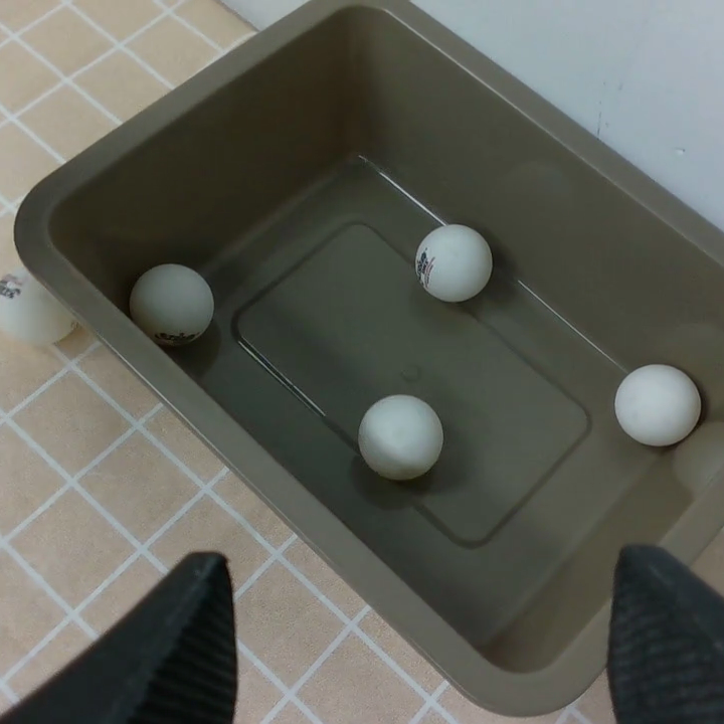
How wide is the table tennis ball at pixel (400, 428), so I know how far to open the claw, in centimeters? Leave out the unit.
4.0
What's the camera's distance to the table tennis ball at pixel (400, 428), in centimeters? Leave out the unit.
42.3
